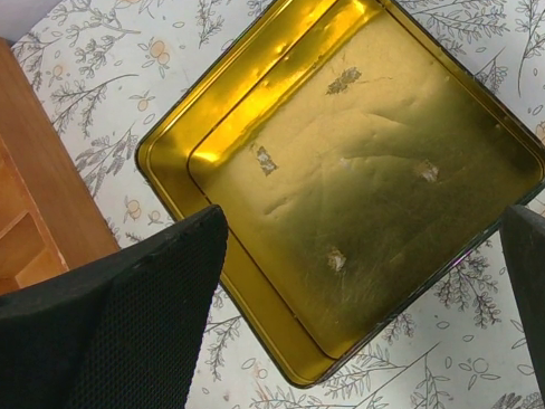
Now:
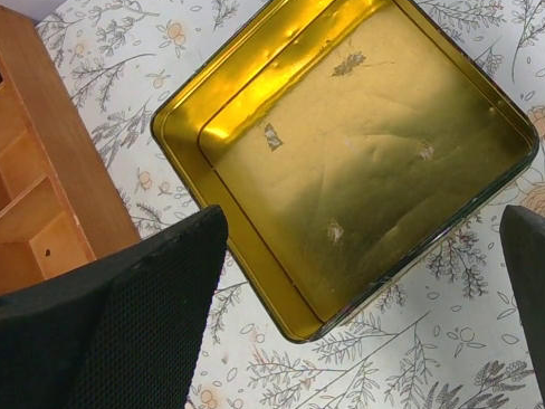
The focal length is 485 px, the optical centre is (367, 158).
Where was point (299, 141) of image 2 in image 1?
[295, 164]
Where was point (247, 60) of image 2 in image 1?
[236, 80]
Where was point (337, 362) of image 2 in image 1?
[345, 397]
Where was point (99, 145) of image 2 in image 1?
[84, 173]
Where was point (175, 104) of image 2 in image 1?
[162, 130]
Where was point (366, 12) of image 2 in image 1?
[359, 23]
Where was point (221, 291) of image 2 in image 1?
[219, 324]
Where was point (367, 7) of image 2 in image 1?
[360, 17]
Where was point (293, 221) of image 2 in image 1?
[291, 250]
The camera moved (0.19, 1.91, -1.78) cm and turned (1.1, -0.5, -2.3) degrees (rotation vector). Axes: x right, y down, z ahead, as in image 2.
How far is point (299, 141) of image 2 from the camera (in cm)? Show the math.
Same point in image 1: (295, 164)
Lens distortion: small
Corrected for the turn = (295, 164) rotated by (-1.1, 0.5, 2.3) degrees = (299, 170)
Disparity in y = 170 - 141 = 29 px
Pixels from centre = 170 - 158 = 12 px
Depth = (focal length * move down - pixels from centre * move ahead) / disparity = (485 * 1.91 - 12 * (-1.78)) / 29 = (926.35 - (-21.36)) / 29 = 947.71 / 29 = 32.7 cm
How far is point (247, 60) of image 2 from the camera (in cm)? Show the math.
Same point in image 1: (236, 80)
Lens distortion: small
Corrected for the turn = (236, 80) rotated by (-1.1, 0.5, 2.3) degrees = (244, 85)
Disparity in y = 85 - 60 = 25 px
Pixels from centre = 85 - 158 = -73 px
Depth = (focal length * move down - pixels from centre * move ahead) / disparity = (485 * 1.91 - (-73) * (-1.78)) / 25 = (926.35 - 129.94) / 25 = 796.41 / 25 = 31.9 cm
